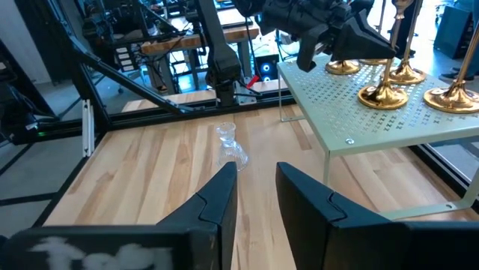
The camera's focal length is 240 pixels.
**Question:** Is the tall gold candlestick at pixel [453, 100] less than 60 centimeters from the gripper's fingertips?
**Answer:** yes

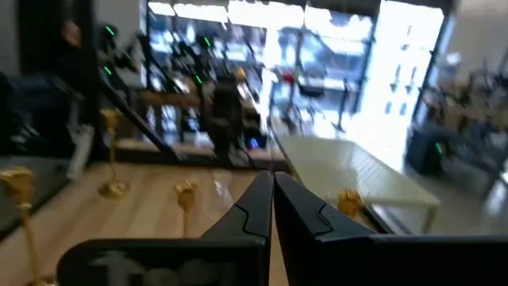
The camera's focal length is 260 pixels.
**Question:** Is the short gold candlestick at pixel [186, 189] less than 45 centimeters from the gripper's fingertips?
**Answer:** yes

